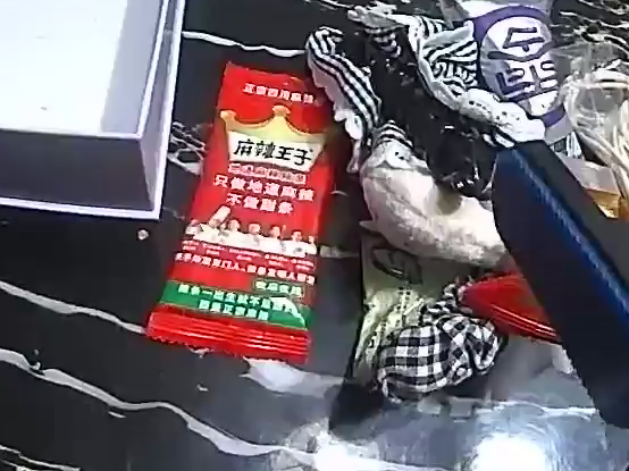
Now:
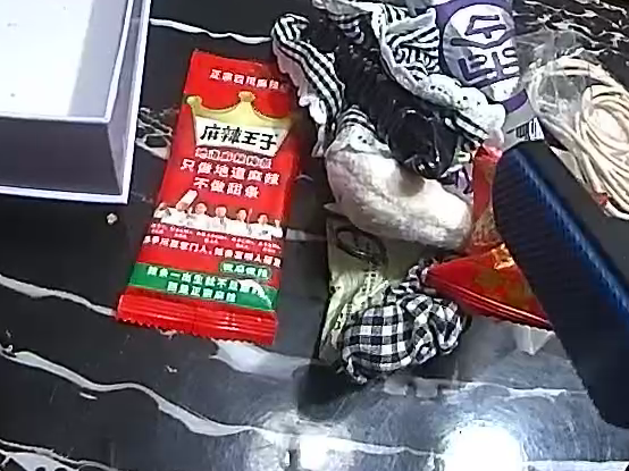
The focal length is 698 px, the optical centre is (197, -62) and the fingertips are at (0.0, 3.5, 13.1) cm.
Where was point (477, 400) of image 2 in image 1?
[511, 419]
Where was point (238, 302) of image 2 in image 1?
[271, 320]
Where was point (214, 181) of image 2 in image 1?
[247, 197]
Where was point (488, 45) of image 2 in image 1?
[526, 59]
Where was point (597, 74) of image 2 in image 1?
out of view
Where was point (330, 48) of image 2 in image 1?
[366, 61]
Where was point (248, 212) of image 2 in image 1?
[281, 229]
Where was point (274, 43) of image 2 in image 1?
[308, 57]
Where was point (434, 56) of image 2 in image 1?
[471, 70]
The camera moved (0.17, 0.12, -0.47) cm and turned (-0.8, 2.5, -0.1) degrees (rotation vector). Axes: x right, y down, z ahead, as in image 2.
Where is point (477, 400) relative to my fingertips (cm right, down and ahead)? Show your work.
Same point in image 1: (511, 419)
Lens distortion: too large to triangulate
Estimated depth ≈ 20.2 cm
Right of the camera ≈ 10.4 cm
Down from the camera ≈ 17.2 cm
From the fingertips = (right, down, depth) - fingertips = (10.4, 17.2, 20.2) - (0.0, 3.5, 13.1) = (10.4, 13.7, 7.1) cm
Would closing now pinch that exact spot? no
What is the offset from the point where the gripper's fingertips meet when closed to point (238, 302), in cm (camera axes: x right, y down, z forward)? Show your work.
Same point in image 1: (271, 320)
Lens distortion: too large to triangulate
Estimated depth ≈ 23.2 cm
Right of the camera ≈ 1.5 cm
Down from the camera ≈ 13.4 cm
From the fingertips = (right, down, depth) - fingertips = (1.5, 13.4, 23.2) - (0.0, 3.5, 13.1) = (1.5, 9.9, 10.1) cm
Would closing now pinch that exact spot? no
